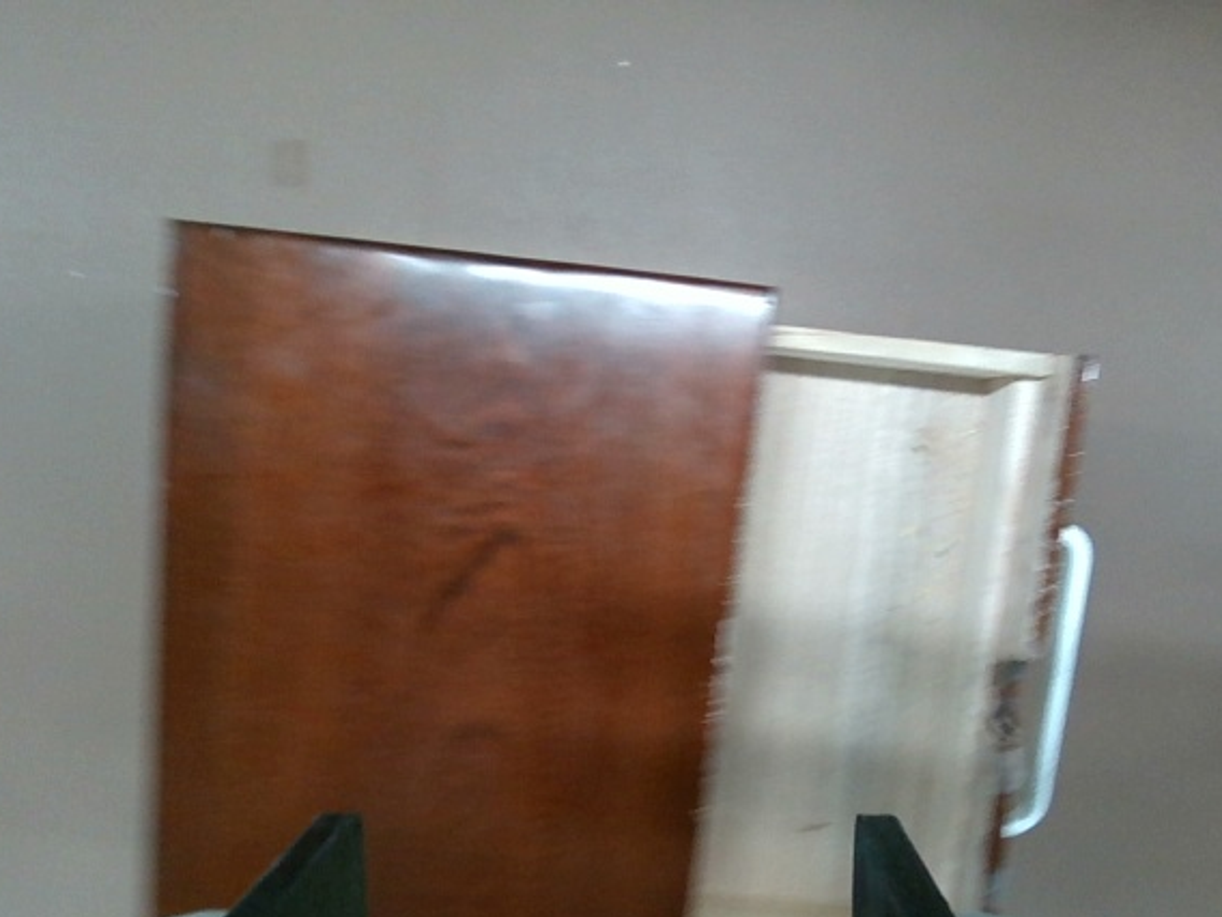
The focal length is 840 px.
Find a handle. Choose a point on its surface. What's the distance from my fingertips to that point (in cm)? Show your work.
Where the fingertips would meet: pixel (610, 841), depth ~ 16.4 cm
Handle: pixel (1022, 819), depth ~ 42.6 cm
Ahead = object depth - fingertip depth = 42.6 - 16.4 = 26.2 cm
Right of the fingertips ~ 19.5 cm
Down from the fingertips ~ 8.8 cm
Distance = sqrt(ahead**2 + right**2 + down**2) = sqrt(26.2**2 + 19.5**2 + 8.8**2) = 33.8 cm
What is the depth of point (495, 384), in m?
0.35
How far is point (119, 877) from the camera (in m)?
0.62
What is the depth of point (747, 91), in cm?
52.5
